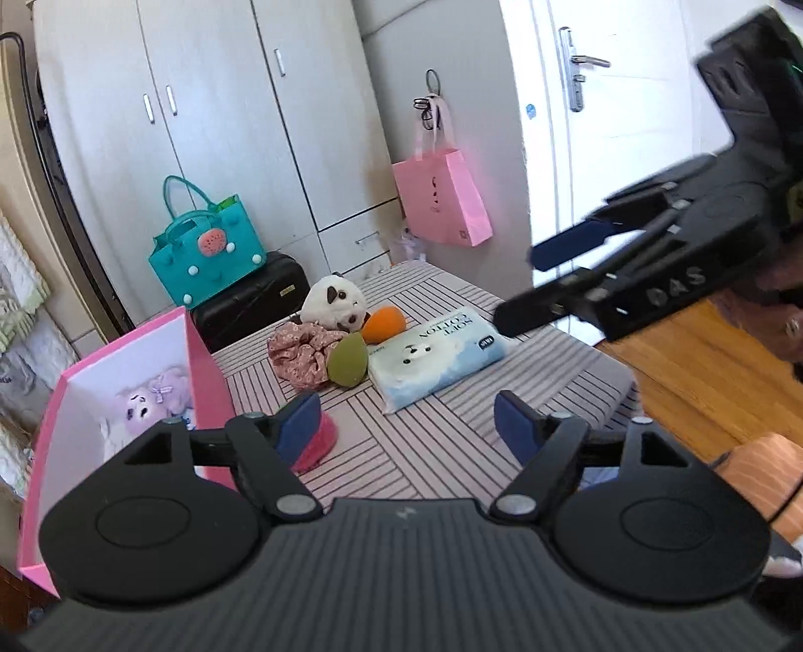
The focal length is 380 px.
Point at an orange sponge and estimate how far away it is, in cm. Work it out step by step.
Pixel: (384, 324)
Endpoints: (375, 311), (389, 338)
Apparent span = sqrt((389 - 375)**2 + (338 - 311)**2) = 30 px
Physical span ~ 3.5 cm
Depth = focal length * physical span / apparent span = 380 * 3.5 / 30 = 44.3 cm
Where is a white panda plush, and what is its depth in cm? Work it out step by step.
Pixel: (334, 304)
Endpoints: (329, 330), (344, 277)
Apparent span = sqrt((344 - 329)**2 + (330 - 277)**2) = 55 px
Physical span ~ 6.5 cm
Depth = focal length * physical span / apparent span = 380 * 6.5 / 55 = 44.9 cm
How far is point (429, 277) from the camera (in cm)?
55.2
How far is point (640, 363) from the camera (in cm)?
113.5
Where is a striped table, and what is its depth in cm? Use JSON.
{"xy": [452, 442], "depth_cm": 30.5}
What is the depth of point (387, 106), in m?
1.180
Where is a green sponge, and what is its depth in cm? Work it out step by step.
Pixel: (348, 361)
Endpoints: (344, 387), (350, 334)
Apparent span = sqrt((350 - 344)**2 + (387 - 334)**2) = 53 px
Physical span ~ 5.5 cm
Depth = focal length * physical span / apparent span = 380 * 5.5 / 53 = 39.4 cm
